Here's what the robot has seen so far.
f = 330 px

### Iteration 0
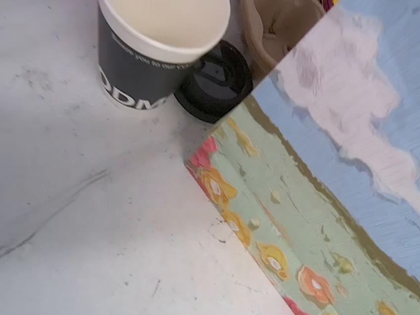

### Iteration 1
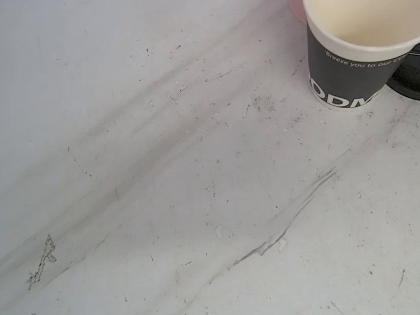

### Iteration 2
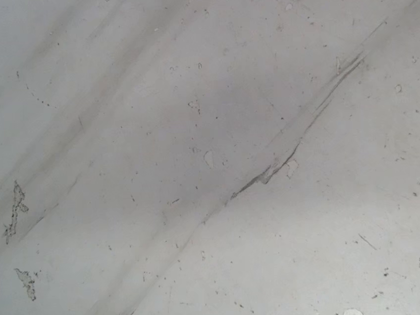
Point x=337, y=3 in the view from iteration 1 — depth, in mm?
253 mm
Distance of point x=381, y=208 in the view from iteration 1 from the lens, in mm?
274 mm
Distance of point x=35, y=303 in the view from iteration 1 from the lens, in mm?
314 mm
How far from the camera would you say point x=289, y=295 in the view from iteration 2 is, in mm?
210 mm
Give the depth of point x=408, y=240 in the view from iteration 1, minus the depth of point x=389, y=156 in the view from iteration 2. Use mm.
67 mm
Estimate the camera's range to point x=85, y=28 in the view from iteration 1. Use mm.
398 mm
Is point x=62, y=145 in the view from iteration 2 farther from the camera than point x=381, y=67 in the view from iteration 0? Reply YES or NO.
YES
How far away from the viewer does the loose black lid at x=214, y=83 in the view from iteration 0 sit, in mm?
321 mm
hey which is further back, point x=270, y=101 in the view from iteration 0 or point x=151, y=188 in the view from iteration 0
point x=151, y=188 in the view from iteration 0
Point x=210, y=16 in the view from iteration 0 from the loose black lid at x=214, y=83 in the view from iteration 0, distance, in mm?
91 mm
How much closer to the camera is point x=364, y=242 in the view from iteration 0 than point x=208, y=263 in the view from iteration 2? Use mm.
43 mm
